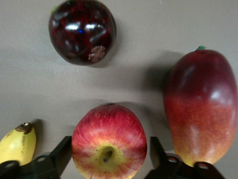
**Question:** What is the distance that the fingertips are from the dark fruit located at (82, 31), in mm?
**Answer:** 122mm.

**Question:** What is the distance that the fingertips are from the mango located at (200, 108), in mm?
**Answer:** 102mm.

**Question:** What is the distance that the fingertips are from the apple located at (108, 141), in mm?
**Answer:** 54mm.

